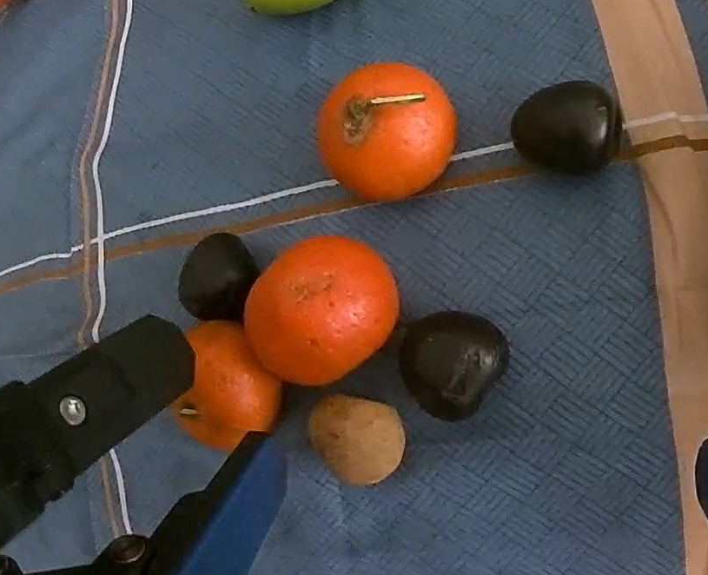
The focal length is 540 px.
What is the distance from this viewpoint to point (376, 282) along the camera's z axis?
12.1 cm

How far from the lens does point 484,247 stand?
13.6 cm

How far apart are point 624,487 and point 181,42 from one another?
0.712 feet

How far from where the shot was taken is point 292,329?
4.81 inches

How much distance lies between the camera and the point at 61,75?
0.228m

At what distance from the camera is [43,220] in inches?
8.53

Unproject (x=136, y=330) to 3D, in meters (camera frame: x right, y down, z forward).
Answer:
(-0.047, 0.009, 0.108)

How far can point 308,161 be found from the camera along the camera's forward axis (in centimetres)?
16.0

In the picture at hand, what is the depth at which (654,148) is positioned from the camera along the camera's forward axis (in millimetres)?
119

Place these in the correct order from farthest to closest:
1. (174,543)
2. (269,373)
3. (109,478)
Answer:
(109,478) > (269,373) > (174,543)

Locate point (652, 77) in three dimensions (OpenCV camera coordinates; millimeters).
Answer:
(78, -59, 120)

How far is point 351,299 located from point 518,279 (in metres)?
0.044

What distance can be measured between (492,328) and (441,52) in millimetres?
83

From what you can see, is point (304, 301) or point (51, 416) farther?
point (304, 301)

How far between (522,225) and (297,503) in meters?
0.103

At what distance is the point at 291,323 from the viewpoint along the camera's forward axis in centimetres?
12.2

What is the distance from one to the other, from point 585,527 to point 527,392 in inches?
1.57

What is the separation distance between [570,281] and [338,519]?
3.70 inches

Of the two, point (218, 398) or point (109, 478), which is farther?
point (109, 478)

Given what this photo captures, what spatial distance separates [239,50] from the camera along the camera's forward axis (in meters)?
0.178

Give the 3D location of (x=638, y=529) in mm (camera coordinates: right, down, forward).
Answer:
(69, 63, 112)

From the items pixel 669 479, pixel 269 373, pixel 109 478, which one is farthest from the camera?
pixel 109 478

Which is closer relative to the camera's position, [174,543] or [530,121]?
[174,543]
